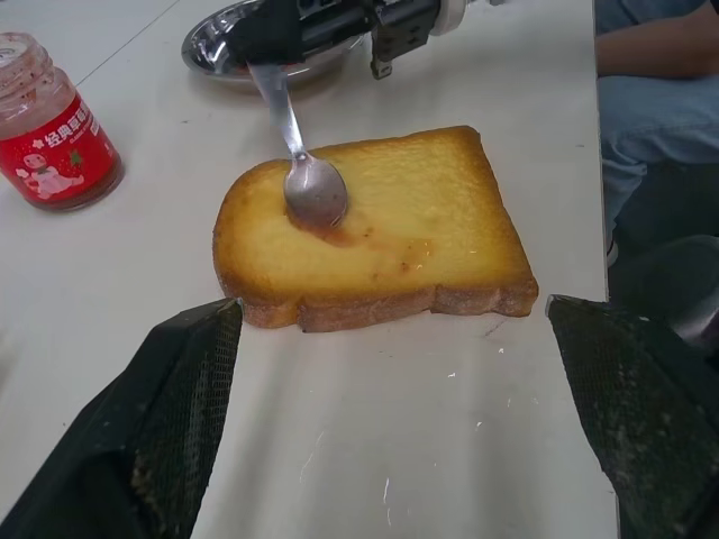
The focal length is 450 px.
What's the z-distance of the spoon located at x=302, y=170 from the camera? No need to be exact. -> Somewhere near 8 inches.
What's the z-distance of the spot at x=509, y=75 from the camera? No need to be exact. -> Somewhere near 12 inches.
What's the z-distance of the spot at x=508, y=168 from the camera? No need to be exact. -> Somewhere near 10 inches.
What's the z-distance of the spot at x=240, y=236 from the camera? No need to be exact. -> Somewhere near 8 inches.
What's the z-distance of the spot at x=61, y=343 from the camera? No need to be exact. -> Somewhere near 8 inches.
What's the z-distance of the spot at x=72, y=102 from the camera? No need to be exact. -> Somewhere near 9 inches.
